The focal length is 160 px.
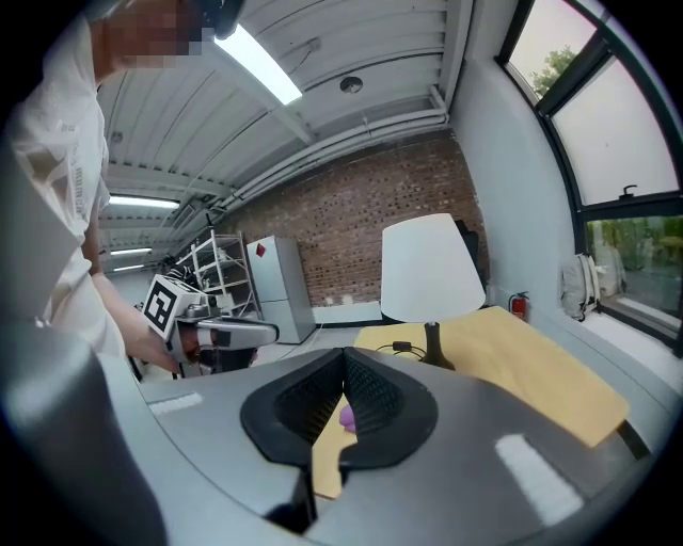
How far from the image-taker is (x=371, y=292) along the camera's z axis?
2222mm

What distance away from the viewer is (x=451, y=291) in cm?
21.8

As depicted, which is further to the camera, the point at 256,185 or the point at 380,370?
the point at 256,185

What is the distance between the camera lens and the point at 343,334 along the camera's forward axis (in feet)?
7.14

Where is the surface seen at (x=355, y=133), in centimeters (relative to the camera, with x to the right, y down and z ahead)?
(15.6, -164.3, 162.3)

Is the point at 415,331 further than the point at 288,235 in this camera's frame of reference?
No

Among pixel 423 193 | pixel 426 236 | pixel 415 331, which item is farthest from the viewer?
pixel 423 193

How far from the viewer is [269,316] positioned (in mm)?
2104

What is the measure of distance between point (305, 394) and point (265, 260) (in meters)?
2.19

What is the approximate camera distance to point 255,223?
9.034ft

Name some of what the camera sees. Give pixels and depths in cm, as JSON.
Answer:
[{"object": "lamp", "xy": [431, 270], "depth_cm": 23.5}]

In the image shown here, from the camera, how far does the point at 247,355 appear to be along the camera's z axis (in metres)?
0.19

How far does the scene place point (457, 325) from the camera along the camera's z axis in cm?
49.9

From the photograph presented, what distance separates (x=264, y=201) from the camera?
2.64m

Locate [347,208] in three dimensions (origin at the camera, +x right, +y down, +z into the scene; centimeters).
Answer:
(6.0, -84.3, 217.8)

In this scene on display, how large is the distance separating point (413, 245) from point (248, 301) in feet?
10.65

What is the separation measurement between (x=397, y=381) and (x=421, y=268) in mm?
214

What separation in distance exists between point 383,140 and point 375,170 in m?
0.47
